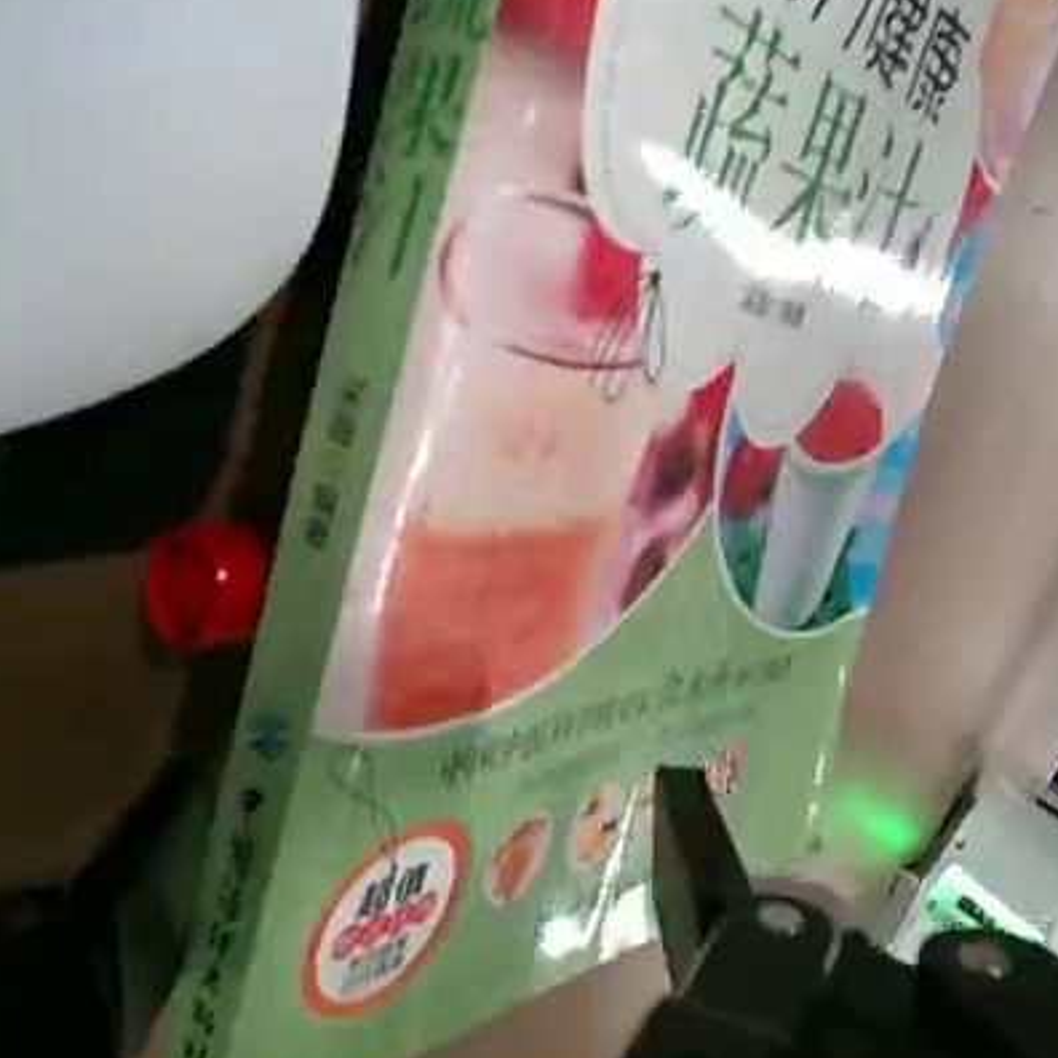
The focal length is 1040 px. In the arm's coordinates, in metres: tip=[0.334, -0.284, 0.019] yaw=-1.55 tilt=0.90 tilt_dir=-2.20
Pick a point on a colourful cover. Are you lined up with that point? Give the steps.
Colourful cover: at (720, 70)
Spot straight below the gripper: (441, 802)
Error right in the picture: about 0.062 m
Error up in the picture: about 0.094 m
Picture right, in the arm's axes = (cos(yaw), sin(yaw)) = (cos(-1.55), sin(-1.55)) = (0.021, -1.000)
Picture up, in the arm's axes = (-sin(yaw), cos(yaw)) = (1.000, 0.021)
Move = error right * picture right + error up * picture up = 0.062 * (0.021, -1.000) + 0.094 * (1.000, 0.021) = (0.095, -0.060) m
Goal = tip + move = (0.334, -0.284) + (0.095, -0.060) = (0.429, -0.344) m
Distance to move = sqrt(0.095^2 + (-0.060)^2) = 0.112 m
Lined up (within 0.02 m)? 0.112 >= 0.02, so no
